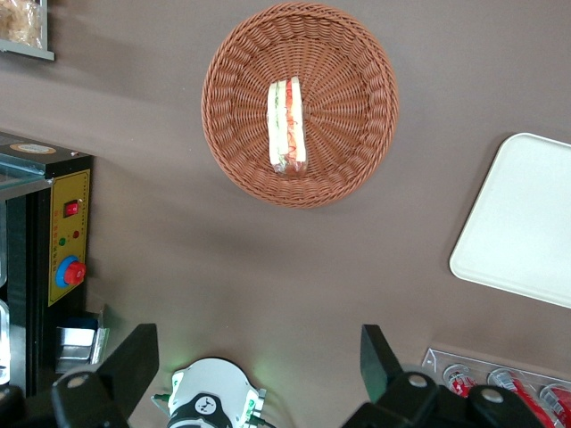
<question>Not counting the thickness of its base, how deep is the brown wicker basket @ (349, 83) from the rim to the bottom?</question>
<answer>43 millimeters</answer>
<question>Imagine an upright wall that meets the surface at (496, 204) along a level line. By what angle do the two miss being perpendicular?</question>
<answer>1°</answer>
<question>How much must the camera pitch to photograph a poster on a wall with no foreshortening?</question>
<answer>73°</answer>
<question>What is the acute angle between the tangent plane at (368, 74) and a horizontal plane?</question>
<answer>59°</answer>
